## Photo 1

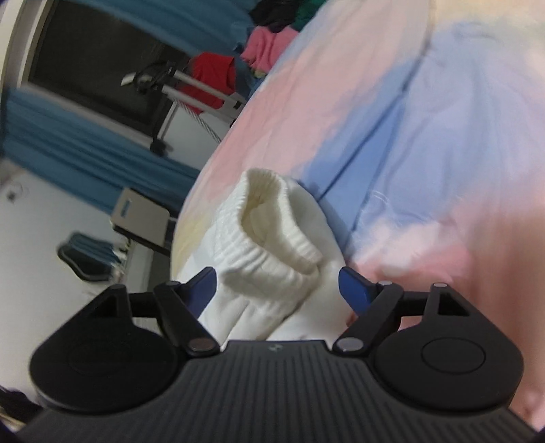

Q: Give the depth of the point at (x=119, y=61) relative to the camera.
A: The point at (x=119, y=61) appears at a camera distance of 4.4 feet.
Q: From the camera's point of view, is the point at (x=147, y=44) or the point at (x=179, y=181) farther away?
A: Of the point at (x=179, y=181) and the point at (x=147, y=44), the camera is farther from the point at (x=179, y=181).
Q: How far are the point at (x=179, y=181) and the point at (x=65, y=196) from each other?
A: Straight-line distance, the point at (x=179, y=181) to the point at (x=65, y=196): 3.8 feet.
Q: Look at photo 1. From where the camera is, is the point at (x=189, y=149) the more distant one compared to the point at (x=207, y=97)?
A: Yes
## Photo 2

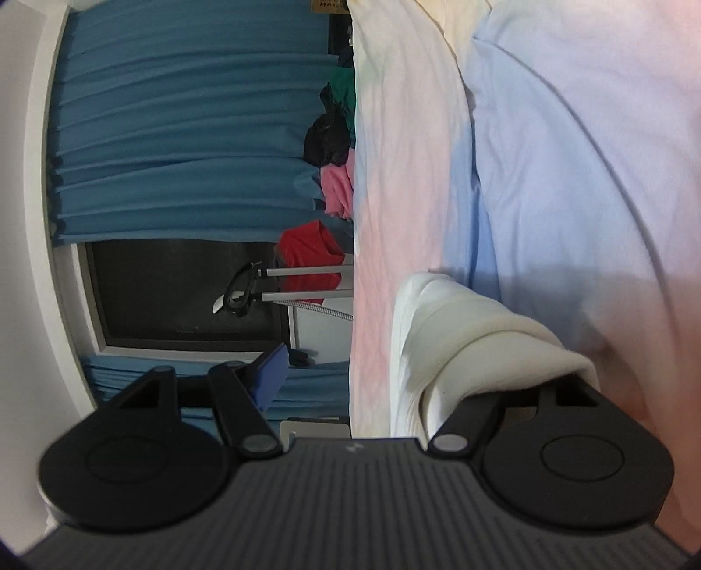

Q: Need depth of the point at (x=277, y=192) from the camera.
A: The distance between the camera and the point at (x=277, y=192) comes out to 5.4 feet.
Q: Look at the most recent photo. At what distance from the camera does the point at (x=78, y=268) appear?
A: The camera is separated from the point at (x=78, y=268) by 5.2 feet.
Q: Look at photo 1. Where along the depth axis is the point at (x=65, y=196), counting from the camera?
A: The distance between the lens and the point at (x=65, y=196) is 5.6 feet.
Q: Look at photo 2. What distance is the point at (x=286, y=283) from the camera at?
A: Seen from the camera, the point at (x=286, y=283) lies at a depth of 4.8 feet.
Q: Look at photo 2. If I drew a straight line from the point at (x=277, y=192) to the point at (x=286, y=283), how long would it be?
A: Taking depth into account, the point at (x=277, y=192) and the point at (x=286, y=283) are 1.7 feet apart.
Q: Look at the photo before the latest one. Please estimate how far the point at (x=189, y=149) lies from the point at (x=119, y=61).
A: In the real scene, the point at (x=189, y=149) and the point at (x=119, y=61) are separated by 3.0 feet, point to point.
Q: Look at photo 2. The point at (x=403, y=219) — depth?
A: The point at (x=403, y=219) has a depth from the camera of 1.2 feet.
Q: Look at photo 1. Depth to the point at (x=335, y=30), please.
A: Seen from the camera, the point at (x=335, y=30) lies at a depth of 1.4 feet.
